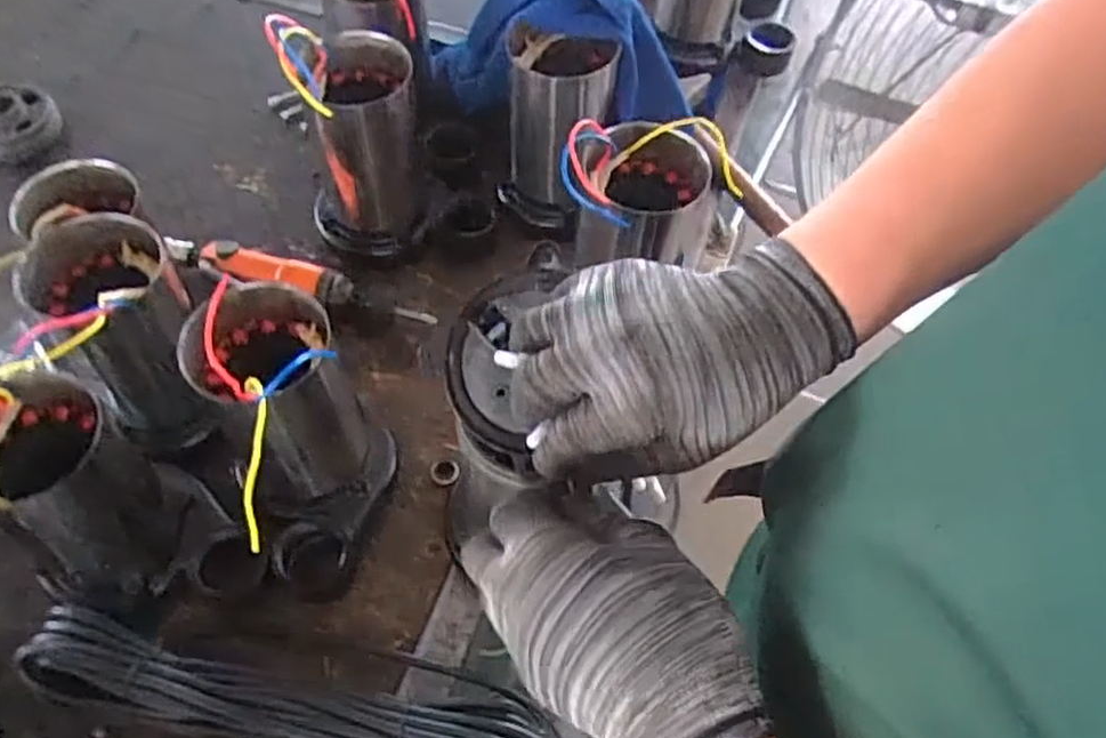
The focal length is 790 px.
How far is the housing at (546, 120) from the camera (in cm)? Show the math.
Edge pixels: (568, 36), (540, 226)
True size ≈ 17.2 cm
Size in pixels = √((568 - 540)² + (226 - 36)²) = 192 px
Distance = focal length · true size / size in pixels = 790 · 17.2 / 192 = 70.8 cm
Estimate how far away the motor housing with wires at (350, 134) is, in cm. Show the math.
Edge pixels: (334, 35), (394, 256)
True size ≈ 19.8 cm
Size in pixels = √((394 - 334)² + (256 - 35)²) = 229 px
Distance = focal length · true size / size in pixels = 790 · 19.8 / 229 = 68.3 cm
